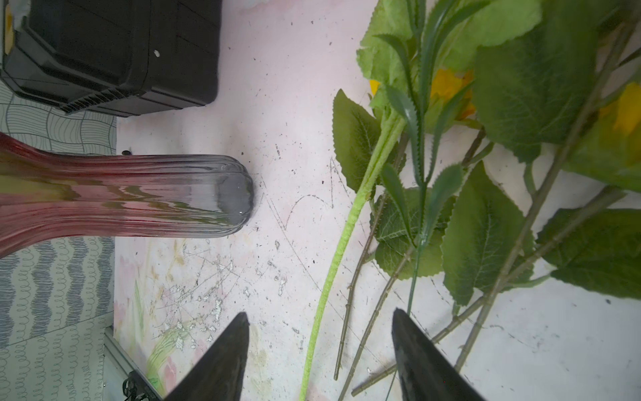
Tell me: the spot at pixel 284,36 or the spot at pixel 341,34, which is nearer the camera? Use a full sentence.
Measured from the camera, the closer of the spot at pixel 284,36 and the spot at pixel 341,34 is the spot at pixel 341,34.

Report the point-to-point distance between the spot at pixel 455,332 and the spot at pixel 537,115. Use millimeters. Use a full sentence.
Measured in 3D, the distance from the spot at pixel 455,332 to the spot at pixel 537,115 is 156 mm.

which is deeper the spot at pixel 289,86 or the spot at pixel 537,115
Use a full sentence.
Of the pair the spot at pixel 289,86 and the spot at pixel 537,115, the one farther out is the spot at pixel 289,86.

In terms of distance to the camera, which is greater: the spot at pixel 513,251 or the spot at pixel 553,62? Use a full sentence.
From the camera's viewpoint, the farther of the spot at pixel 513,251 and the spot at pixel 553,62 is the spot at pixel 513,251.

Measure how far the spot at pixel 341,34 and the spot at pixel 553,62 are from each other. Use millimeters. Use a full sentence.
The real-world distance between the spot at pixel 341,34 and the spot at pixel 553,62 is approximately 184 mm.

